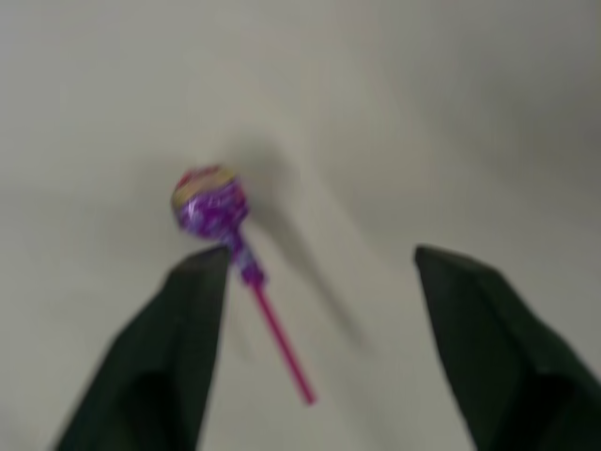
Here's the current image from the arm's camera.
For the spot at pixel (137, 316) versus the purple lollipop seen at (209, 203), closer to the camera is the spot at pixel (137, 316).
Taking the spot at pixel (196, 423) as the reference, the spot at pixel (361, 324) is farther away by 6.9cm.
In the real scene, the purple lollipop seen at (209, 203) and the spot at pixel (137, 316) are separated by 6.3cm, point to point.
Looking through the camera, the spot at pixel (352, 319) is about 14.5cm away.
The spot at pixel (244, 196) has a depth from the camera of 13.6cm.
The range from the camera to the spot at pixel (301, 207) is 14.9cm.
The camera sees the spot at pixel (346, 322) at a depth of 14.6cm.
